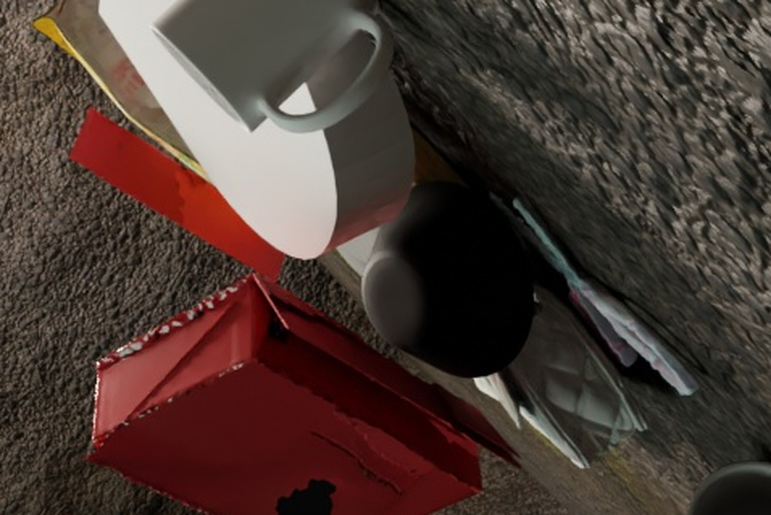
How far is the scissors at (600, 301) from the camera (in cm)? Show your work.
Edges: (495, 198), (692, 396)
Real span across the view ≈ 16.0 cm
Span in the image = √((692 − 495)² + (396 − 198)²) = 279 px
Focal length ≈ 1480 px
Depth = focal length × real span ÷ span in the image = 1480 × 16.0 ÷ 279 = 84.9 cm
